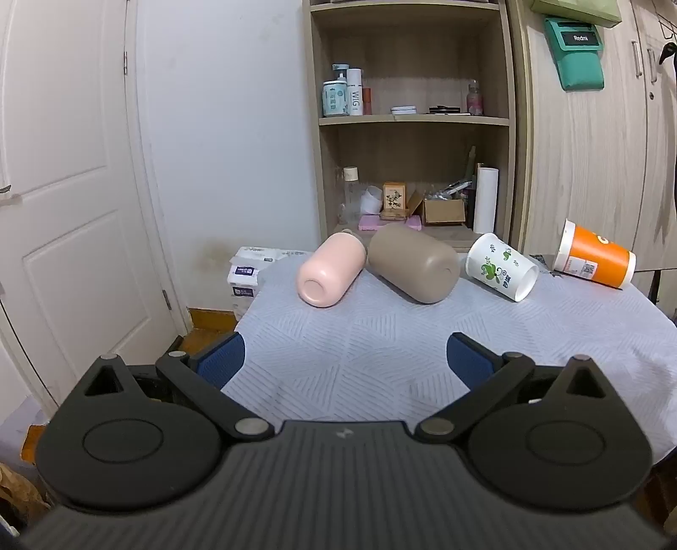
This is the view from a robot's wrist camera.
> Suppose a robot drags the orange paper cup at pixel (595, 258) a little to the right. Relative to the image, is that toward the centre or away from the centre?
away from the centre
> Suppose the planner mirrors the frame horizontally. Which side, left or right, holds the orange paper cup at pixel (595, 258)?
left
